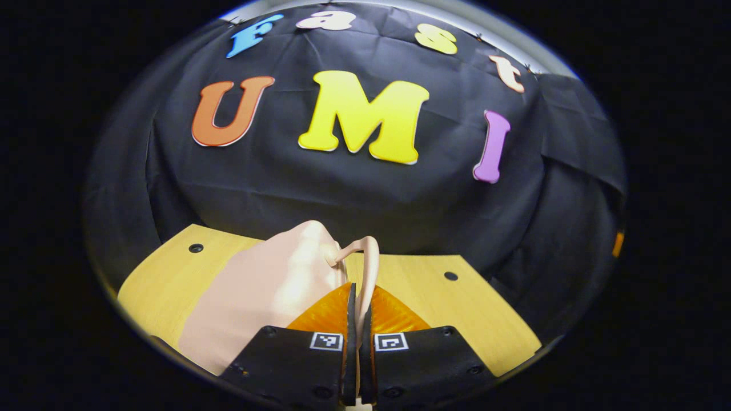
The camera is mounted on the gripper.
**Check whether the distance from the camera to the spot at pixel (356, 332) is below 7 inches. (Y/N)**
Y

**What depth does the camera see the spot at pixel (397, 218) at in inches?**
~21.7 inches

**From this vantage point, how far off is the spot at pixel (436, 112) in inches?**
~17.5 inches

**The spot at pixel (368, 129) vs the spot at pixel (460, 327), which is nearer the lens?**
The spot at pixel (460, 327)

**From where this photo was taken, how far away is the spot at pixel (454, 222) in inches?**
~23.2 inches

